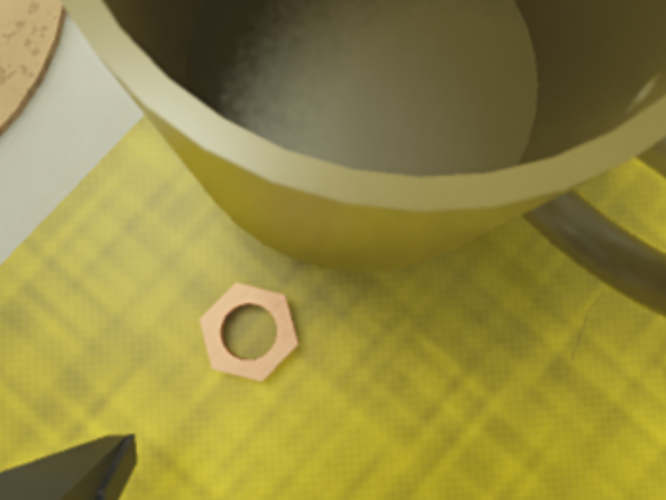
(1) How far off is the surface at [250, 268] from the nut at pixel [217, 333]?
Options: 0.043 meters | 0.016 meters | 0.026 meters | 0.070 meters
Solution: 0.016 meters
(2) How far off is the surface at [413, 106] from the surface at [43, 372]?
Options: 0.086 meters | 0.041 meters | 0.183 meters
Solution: 0.086 meters
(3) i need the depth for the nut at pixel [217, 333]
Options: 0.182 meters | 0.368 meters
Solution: 0.182 meters
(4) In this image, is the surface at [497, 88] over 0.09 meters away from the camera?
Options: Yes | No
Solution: Yes
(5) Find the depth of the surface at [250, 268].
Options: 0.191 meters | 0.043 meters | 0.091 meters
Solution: 0.191 meters
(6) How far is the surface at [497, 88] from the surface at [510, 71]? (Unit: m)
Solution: 0.005 meters
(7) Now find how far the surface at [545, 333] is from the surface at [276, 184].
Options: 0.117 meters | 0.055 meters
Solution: 0.117 meters
